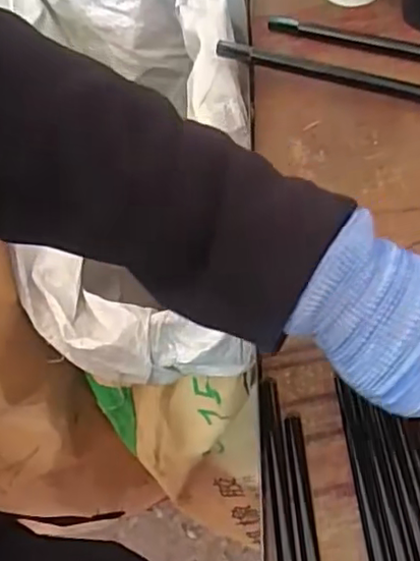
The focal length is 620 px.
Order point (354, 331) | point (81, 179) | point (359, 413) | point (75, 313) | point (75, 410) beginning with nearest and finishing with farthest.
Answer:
point (354, 331)
point (81, 179)
point (359, 413)
point (75, 313)
point (75, 410)

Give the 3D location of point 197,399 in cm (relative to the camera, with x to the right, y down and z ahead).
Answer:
(-1.0, 10.5, 55.0)

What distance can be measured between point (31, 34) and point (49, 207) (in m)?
0.071

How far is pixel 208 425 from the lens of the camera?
1.839 feet

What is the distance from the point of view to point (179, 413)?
22.07 inches

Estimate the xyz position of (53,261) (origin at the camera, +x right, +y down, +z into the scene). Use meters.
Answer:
(-0.117, -0.014, 0.488)

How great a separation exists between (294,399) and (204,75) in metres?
0.307

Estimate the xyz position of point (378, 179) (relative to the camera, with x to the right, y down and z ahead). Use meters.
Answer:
(0.116, -0.069, 0.417)

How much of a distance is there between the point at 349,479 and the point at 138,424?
1.015 ft

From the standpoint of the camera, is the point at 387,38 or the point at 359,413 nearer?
the point at 359,413

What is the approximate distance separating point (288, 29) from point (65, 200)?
32.1 cm

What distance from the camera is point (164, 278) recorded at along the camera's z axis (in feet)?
0.938

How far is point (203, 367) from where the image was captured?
1.573 ft

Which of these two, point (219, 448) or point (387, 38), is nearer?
point (387, 38)

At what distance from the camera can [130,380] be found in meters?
0.472

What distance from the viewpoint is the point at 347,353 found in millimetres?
237

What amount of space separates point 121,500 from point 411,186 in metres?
0.570

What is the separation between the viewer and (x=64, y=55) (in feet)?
0.910

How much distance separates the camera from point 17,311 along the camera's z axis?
0.516 meters

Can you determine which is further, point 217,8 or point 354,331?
point 217,8

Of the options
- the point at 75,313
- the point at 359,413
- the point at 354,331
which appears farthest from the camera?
the point at 75,313

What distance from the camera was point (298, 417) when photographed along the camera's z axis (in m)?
0.324

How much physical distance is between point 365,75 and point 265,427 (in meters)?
0.285
